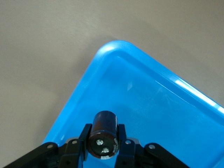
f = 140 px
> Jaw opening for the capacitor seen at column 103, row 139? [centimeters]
2.6 centimeters
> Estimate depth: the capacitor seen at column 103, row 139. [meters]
0.121 meters
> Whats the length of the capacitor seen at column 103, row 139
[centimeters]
5.3 centimeters
